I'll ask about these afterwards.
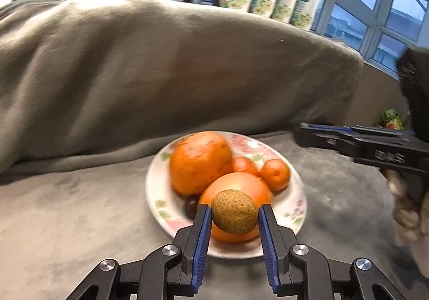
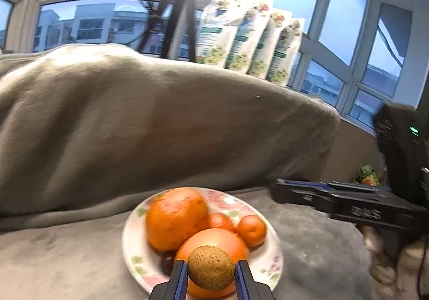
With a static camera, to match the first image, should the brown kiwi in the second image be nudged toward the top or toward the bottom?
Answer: toward the top
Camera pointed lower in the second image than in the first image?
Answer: no
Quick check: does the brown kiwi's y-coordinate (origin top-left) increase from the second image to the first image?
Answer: no
